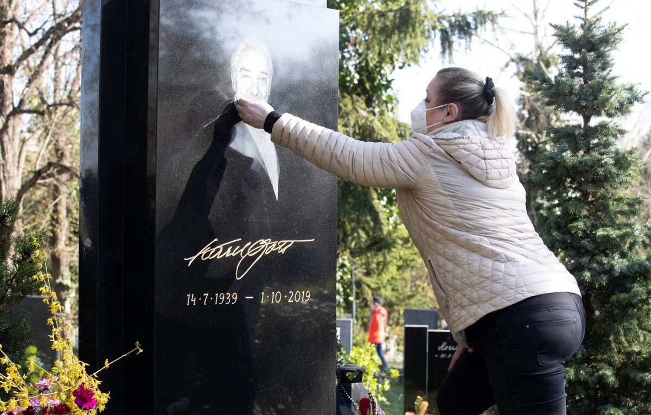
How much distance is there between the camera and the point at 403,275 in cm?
1802

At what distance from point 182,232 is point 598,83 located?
11.7ft

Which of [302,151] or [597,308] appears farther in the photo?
[597,308]

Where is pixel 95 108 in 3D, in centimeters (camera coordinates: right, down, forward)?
(-104, -44, 290)

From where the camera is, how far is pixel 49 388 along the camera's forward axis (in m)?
2.30

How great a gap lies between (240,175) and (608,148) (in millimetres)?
3282

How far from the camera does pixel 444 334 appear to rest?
741 centimetres

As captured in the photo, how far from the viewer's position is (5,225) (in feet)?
9.91

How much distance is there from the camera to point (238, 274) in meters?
2.84

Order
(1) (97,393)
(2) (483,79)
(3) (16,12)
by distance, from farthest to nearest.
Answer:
(3) (16,12) → (2) (483,79) → (1) (97,393)

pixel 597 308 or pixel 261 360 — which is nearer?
pixel 261 360

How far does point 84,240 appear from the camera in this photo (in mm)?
2879

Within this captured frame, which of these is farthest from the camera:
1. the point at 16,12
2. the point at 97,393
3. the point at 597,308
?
the point at 16,12

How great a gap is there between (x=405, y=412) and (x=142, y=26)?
471 centimetres

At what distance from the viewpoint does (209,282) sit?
275cm

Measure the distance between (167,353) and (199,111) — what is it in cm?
101

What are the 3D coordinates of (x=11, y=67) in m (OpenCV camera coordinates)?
(-5.20, -2.31, 10.64)

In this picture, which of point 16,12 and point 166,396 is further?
point 16,12

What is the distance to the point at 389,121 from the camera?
13.4 meters

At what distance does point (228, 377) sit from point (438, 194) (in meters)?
1.21

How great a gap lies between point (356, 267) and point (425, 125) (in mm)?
12898

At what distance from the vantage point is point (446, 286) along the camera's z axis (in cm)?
235

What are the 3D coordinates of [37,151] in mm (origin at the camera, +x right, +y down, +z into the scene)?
(-8195, -1596, 18281)
